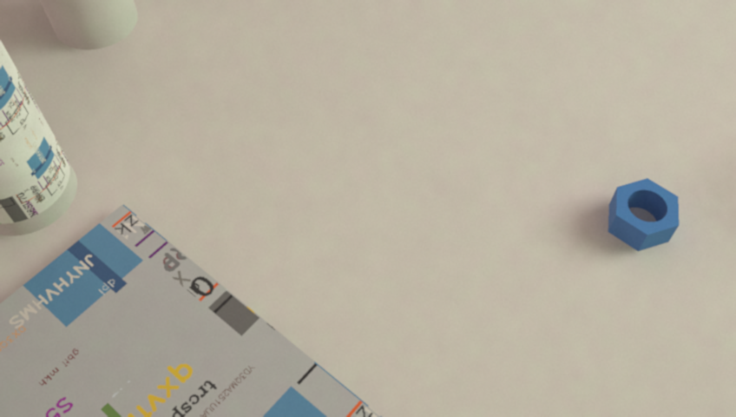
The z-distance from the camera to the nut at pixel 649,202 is 0.488 m.
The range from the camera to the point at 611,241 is 0.482 m.
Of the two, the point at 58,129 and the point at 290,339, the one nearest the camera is the point at 290,339.
